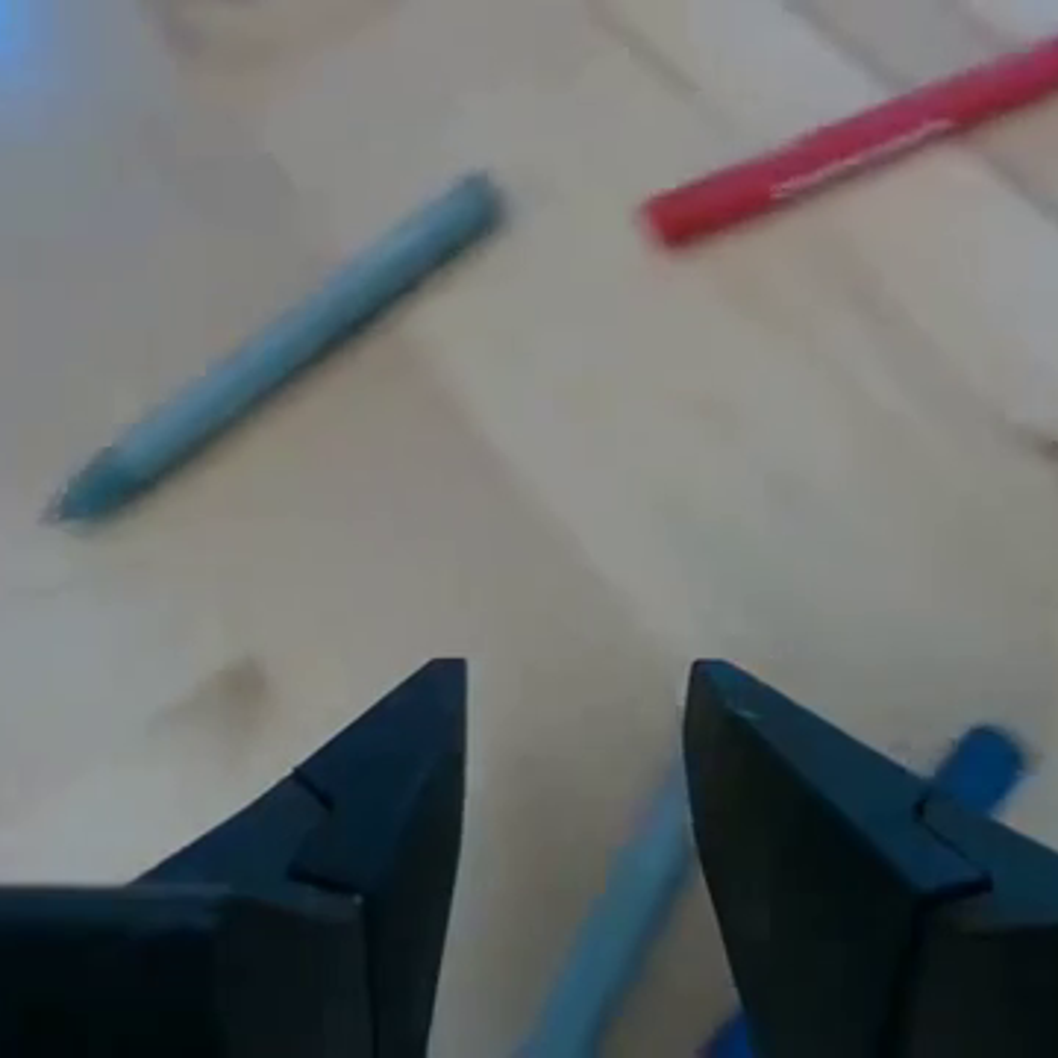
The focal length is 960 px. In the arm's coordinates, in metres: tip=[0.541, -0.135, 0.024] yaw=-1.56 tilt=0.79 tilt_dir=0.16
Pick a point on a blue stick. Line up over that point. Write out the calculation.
Blue stick: at (621, 912)
Going straight down, the gripper lands at: (594, 744)
Error right in the image: about 0.003 m
Error up in the image: about -0.021 m
Image right, in the arm's axes = (cos(yaw), sin(yaw)) = (cos(-1.56), sin(-1.56)) = (0.011, -1.000)
Image up, in the arm's axes = (-sin(yaw), cos(yaw)) = (1.000, 0.011)
Move = error right * image right + error up * image up = 0.003 * (0.011, -1.000) + (-0.021) * (1.000, 0.011) = (-0.021, -0.003) m
Target = tip + move = (0.541, -0.135) + (-0.021, -0.003) = (0.520, -0.138) m
Length of the move = sqrt((-0.021)^2 + (-0.003)^2) = 0.021 m
Lined up before moving (within 0.02 m)? 0.021 >= 0.02, so no
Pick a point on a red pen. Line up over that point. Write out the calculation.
Red pen: at (886, 130)
Going straight down, the gripper lands at: (594, 744)
Error right in the image: about 0.053 m
Error up in the image: about 0.099 m
Image right, in the arm's axes = (cos(yaw), sin(yaw)) = (cos(-1.56), sin(-1.56)) = (0.011, -1.000)
Image up, in the arm's axes = (-sin(yaw), cos(yaw)) = (1.000, 0.011)
Move = error right * image right + error up * image up = 0.053 * (0.011, -1.000) + 0.099 * (1.000, 0.011) = (0.100, -0.052) m
Target = tip + move = (0.541, -0.135) + (0.100, -0.052) = (0.641, -0.187) m
Length of the move = sqrt(0.100^2 + (-0.052)^2) = 0.113 m
Lined up before moving (within 0.02 m)? 0.113 >= 0.02, so no
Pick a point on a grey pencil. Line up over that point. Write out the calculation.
Grey pencil: at (277, 348)
Going straight down, the gripper lands at: (594, 744)
Error right in the image: about -0.047 m
Error up in the image: about 0.064 m
Image right, in the arm's axes = (cos(yaw), sin(yaw)) = (cos(-1.56), sin(-1.56)) = (0.011, -1.000)
Image up, in the arm's axes = (-sin(yaw), cos(yaw)) = (1.000, 0.011)
Move = error right * image right + error up * image up = -0.047 * (0.011, -1.000) + 0.064 * (1.000, 0.011) = (0.063, 0.048) m
Target = tip + move = (0.541, -0.135) + (0.063, 0.048) = (0.604, -0.087) m
Length of the move = sqrt(0.063^2 + 0.048^2) = 0.079 m
Lined up before moving (within 0.02 m)? 0.079 >= 0.02, so no
